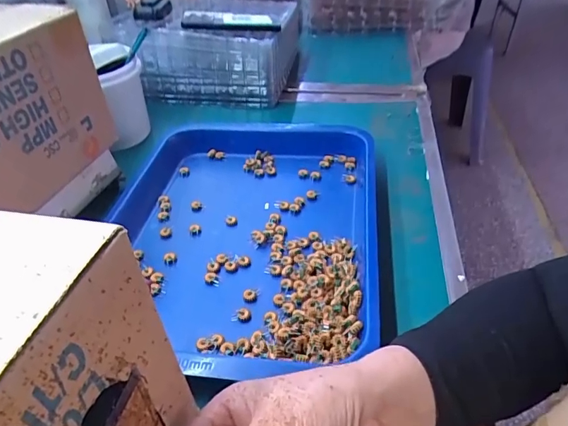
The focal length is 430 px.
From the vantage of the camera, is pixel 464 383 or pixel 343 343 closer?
pixel 464 383

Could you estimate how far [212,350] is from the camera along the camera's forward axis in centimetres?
38.3

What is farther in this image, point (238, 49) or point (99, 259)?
point (238, 49)

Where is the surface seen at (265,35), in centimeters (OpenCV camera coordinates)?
(-3.0, -29.2, 71.5)

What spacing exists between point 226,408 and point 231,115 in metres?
0.605

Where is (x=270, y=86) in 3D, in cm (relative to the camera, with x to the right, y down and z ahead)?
(-2.2, -20.8, 71.4)

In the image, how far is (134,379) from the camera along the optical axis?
176 millimetres

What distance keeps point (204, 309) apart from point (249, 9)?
0.804 m

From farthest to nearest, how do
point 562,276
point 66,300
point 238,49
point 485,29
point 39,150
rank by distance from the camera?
point 485,29 > point 238,49 > point 39,150 > point 562,276 > point 66,300

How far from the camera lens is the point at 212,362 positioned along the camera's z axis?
0.331 meters

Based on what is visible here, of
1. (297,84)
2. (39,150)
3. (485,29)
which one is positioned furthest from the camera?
(485,29)

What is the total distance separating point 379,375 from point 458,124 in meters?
2.001

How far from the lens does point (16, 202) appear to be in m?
0.409

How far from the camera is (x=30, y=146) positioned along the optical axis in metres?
0.423

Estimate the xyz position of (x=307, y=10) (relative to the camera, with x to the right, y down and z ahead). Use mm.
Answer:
(54, -454, 972)

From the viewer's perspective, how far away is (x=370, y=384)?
9.27 inches

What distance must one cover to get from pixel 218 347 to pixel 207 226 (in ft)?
0.545

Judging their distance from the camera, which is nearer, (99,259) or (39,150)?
(99,259)

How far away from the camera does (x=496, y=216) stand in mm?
1540

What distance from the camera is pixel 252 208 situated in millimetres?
532

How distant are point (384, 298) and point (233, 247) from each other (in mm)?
282

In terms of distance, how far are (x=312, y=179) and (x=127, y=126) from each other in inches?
12.44

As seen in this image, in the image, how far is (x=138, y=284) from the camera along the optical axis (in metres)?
0.183
